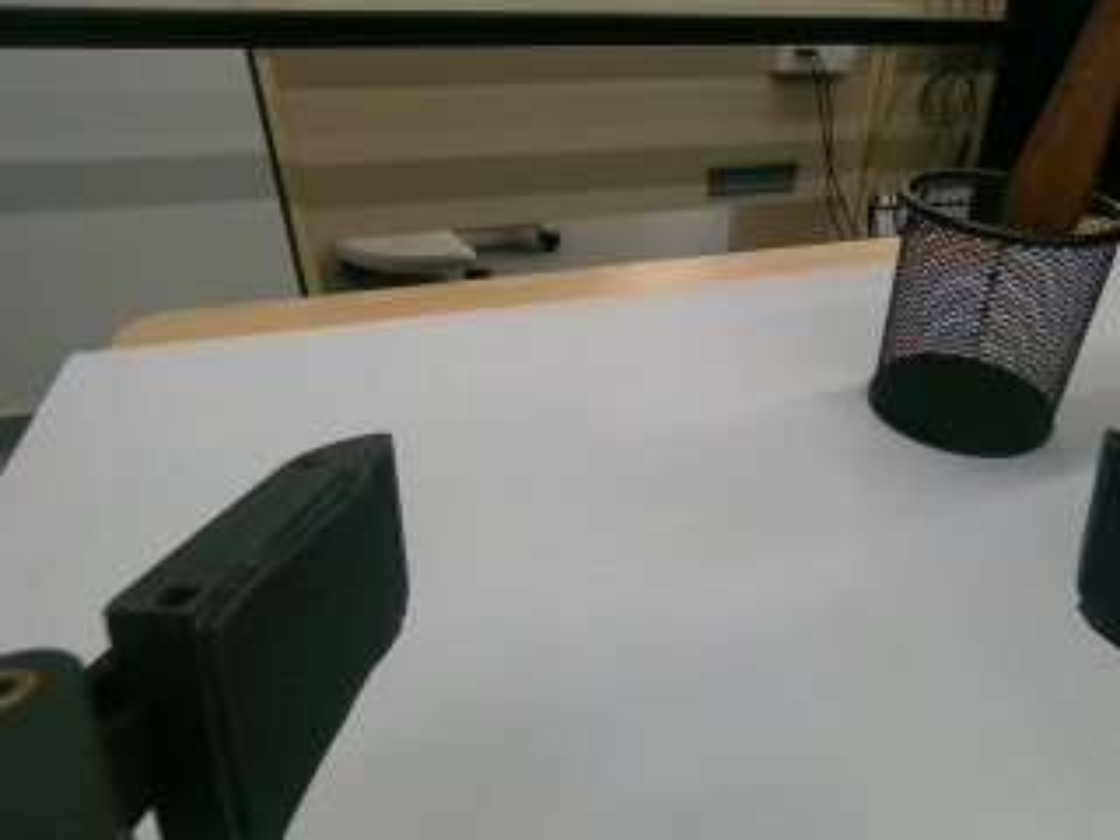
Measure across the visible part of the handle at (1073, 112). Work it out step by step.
True size ≈ 2.4 cm
Opposite edges: (1049, 104), (1112, 125)
Size in pixels = √((1112 - 1049)² + (125 - 104)²) = 66 px
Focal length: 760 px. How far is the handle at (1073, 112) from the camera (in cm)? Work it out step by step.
Depth = focal length · true size / size in pixels = 760 · 2.4 / 66 = 27.6 cm
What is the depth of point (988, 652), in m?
0.231
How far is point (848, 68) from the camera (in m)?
1.521
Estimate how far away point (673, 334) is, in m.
0.414
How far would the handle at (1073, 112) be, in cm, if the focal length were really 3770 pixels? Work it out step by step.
Depth = focal length · true size / size in pixels = 3770 · 2.4 / 66 = 137.1 cm
